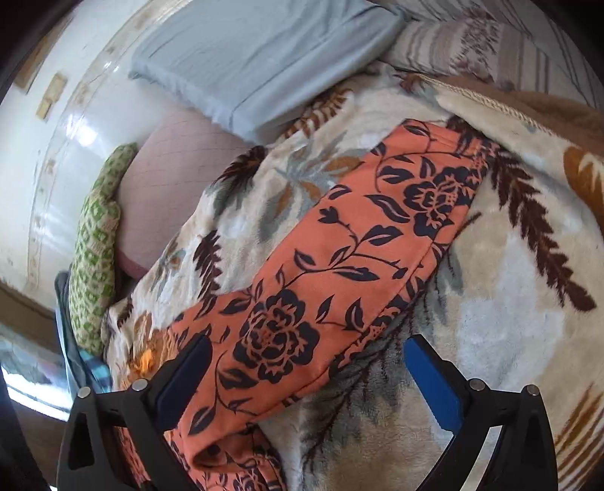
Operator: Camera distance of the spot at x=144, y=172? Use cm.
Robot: 40.4 cm
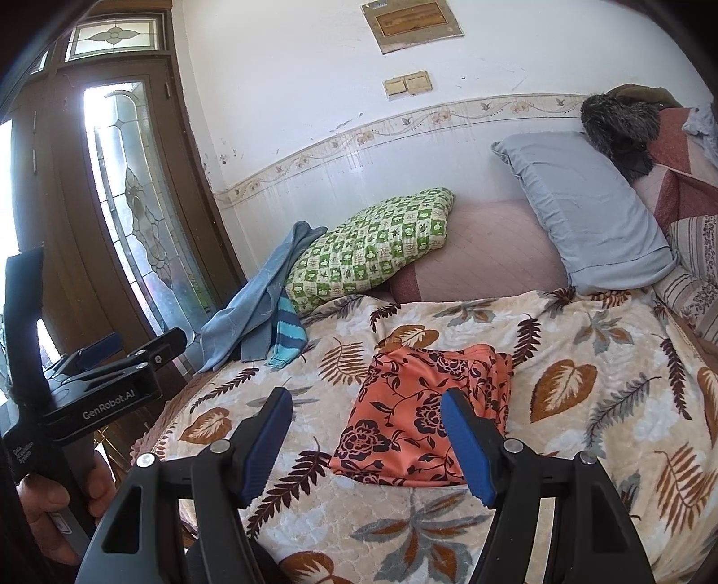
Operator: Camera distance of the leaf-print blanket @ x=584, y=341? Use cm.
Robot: 43.3 cm
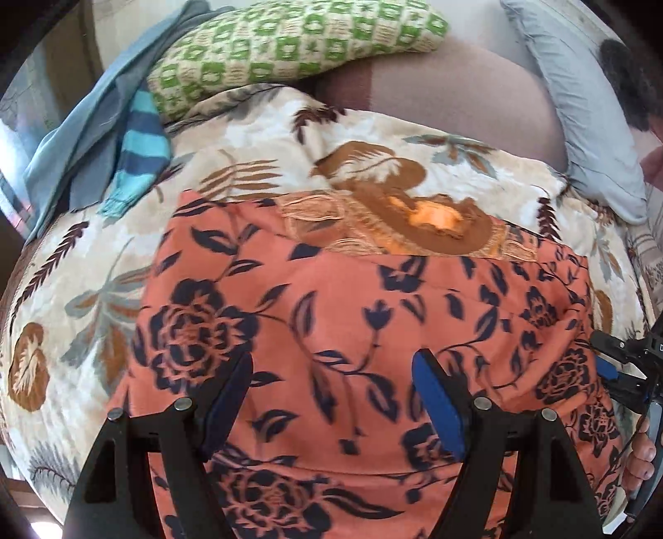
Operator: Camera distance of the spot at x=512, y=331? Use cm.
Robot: 16.4 cm
